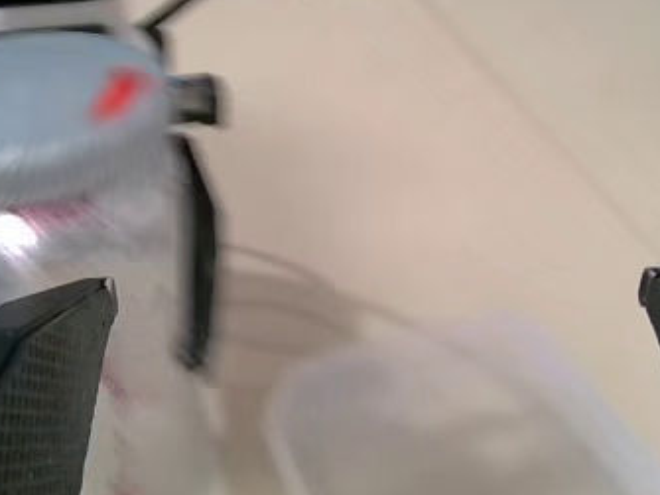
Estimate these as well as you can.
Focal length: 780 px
Between the spot at [54, 332] and the spot at [402, 340], the lens is nearest to the spot at [54, 332].
The camera is separated from the spot at [60, 247] by 14 centimetres.
The distance between the lens and the spot at [64, 357] is 8 centimetres.
